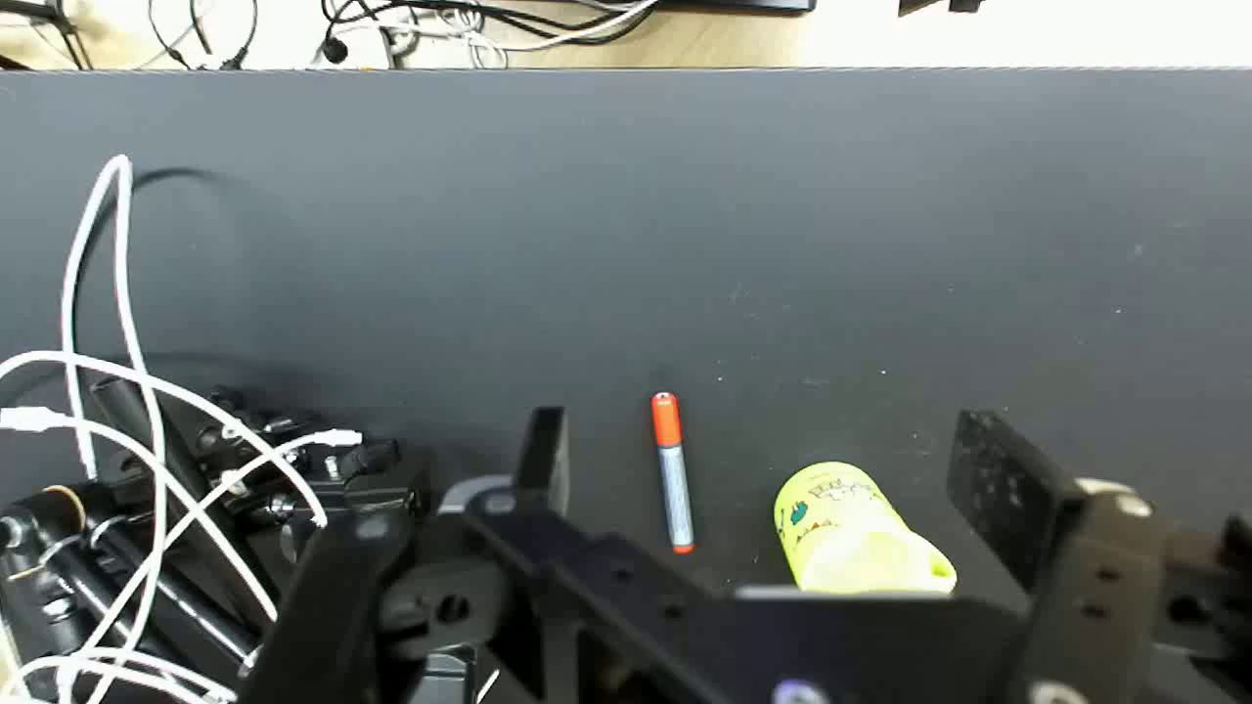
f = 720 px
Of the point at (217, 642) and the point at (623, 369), the point at (217, 642) is higher.
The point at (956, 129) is 0.00 meters above the tabletop.
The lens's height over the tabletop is 0.50 meters.
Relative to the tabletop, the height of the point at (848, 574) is 0.11 meters.
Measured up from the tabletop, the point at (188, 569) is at 0.06 meters.
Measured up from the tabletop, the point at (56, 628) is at 0.12 meters.
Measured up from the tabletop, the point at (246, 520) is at 0.06 meters.
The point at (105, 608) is 0.12 meters above the tabletop.
